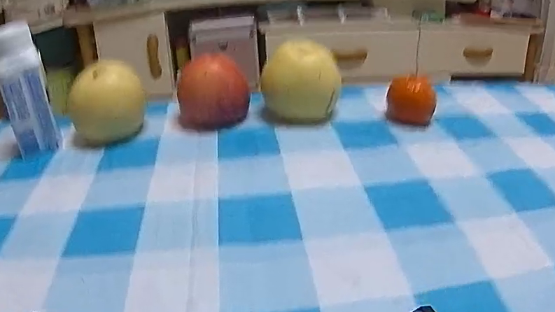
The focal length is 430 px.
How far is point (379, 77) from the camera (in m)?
1.396
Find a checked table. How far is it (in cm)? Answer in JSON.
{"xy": [237, 262], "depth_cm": 26.3}
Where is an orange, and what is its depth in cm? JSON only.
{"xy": [411, 99], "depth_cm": 37.9}
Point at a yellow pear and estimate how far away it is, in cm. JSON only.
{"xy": [106, 101], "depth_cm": 38.7}
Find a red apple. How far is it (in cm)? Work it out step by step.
Location: (213, 90)
Edge pixels: (209, 52), (217, 129)
Size in pixels = √((217 − 209)² + (129 − 52)²) = 77 px
Physical size ≈ 7.7 cm
Distance from the camera = focal length × physical size / size in pixels = 430 × 7.7 / 77 = 43.0 cm
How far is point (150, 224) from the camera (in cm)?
30.2
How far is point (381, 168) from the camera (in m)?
0.337
